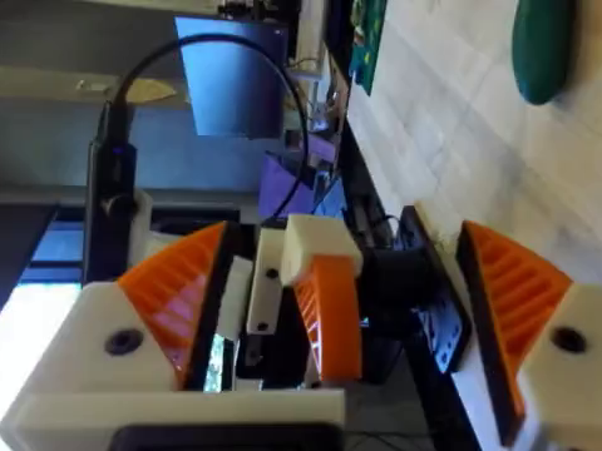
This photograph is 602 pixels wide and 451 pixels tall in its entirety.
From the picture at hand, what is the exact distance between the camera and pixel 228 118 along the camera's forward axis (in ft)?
6.347

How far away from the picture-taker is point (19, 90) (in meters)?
3.038

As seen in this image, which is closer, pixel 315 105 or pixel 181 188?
pixel 315 105

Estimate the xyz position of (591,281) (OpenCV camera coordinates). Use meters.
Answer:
(0.169, 0.033, 0.255)

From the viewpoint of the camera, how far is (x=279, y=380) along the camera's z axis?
0.326 m

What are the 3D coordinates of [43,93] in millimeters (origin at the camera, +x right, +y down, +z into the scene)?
(-1629, -844, 3047)

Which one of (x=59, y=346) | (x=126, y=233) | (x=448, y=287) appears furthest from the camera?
(x=448, y=287)

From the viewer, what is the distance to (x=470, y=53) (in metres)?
0.408

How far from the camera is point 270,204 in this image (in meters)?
1.975

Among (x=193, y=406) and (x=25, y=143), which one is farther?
(x=25, y=143)

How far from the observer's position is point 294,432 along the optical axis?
0.360 feet

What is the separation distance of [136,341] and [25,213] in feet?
12.588

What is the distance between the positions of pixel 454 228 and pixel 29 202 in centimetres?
368.0

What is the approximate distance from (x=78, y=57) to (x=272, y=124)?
251.2 centimetres

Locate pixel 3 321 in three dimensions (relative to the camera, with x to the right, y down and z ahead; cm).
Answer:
(-205.6, 66.5, 337.3)

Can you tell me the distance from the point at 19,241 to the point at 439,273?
354.0 centimetres

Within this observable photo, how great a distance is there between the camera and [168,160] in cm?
390.0

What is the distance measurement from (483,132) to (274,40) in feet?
4.485

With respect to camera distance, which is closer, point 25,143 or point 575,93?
point 575,93

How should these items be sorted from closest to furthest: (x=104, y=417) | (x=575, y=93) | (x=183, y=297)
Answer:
(x=104, y=417) < (x=183, y=297) < (x=575, y=93)

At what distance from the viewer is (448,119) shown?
0.455 meters

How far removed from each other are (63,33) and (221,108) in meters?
2.836

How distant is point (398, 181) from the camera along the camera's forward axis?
0.608 m
